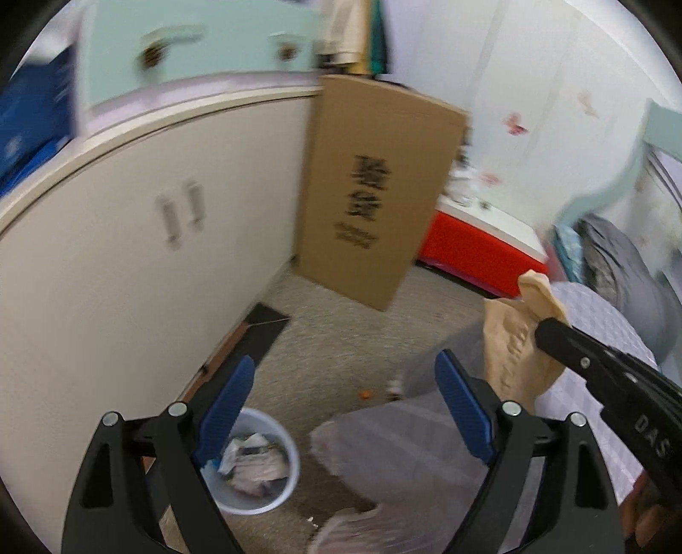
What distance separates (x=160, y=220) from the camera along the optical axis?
1.247 feet

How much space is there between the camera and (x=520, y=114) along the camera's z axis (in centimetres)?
87.5

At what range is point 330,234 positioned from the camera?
94.7 centimetres

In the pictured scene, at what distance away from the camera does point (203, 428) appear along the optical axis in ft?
0.205

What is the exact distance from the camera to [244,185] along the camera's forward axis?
58.3 cm

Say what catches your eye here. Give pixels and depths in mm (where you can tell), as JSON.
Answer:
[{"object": "small orange scrap", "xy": [365, 395], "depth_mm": 825}, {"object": "cream cabinet", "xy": [127, 255], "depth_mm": 332}, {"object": "tall cardboard box", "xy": [375, 191], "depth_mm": 775}, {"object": "pale blue round bin", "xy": [255, 507]}]

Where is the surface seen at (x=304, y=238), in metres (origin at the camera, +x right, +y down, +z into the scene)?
(-0.152, -0.183, 1.006)

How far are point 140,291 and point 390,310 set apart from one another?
94.1 cm

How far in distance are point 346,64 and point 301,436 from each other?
125.3cm

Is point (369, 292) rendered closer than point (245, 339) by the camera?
No

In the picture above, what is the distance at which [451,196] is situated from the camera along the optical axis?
113.2cm

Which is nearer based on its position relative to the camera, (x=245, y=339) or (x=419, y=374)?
(x=419, y=374)

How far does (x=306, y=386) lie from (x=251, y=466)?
34.7 cm

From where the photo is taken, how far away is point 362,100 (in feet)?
1.938

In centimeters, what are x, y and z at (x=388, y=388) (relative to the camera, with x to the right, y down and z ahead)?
(16.0, 36.5, 86.5)

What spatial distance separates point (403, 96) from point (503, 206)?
3.358 ft

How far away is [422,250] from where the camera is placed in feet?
4.114

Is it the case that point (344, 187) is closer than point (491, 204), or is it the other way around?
point (344, 187)
